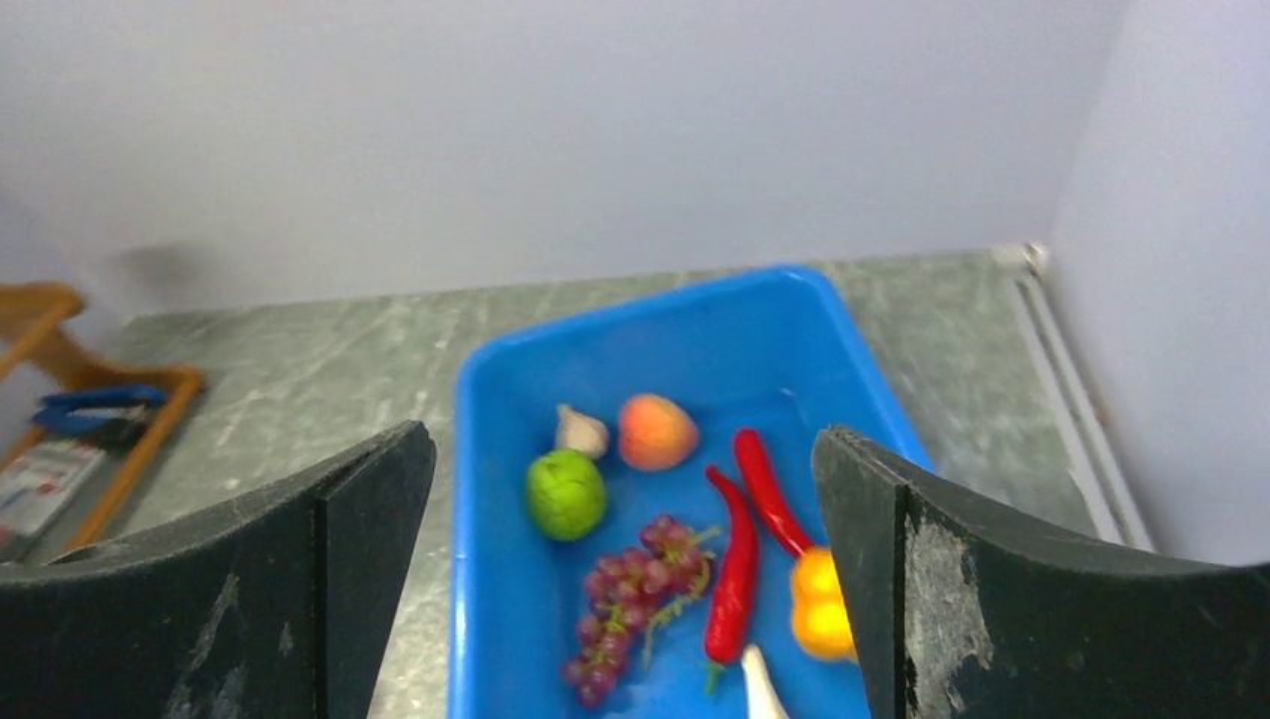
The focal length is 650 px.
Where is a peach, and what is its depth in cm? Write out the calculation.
Position in the image: (659, 435)
Edges: (619, 432), (697, 432)
Size in the image = 697 - 619 = 78 px
Real size ≈ 6.5 cm
Distance from the camera = focal length · real size / size in the image = 650 · 6.5 / 78 = 54.2 cm
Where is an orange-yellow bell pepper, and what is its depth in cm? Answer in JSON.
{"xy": [818, 617], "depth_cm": 40.4}
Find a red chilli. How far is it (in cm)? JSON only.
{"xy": [782, 525], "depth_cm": 49.3}
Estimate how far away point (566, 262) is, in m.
0.755
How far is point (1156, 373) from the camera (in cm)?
48.8
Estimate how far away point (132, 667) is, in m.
0.063
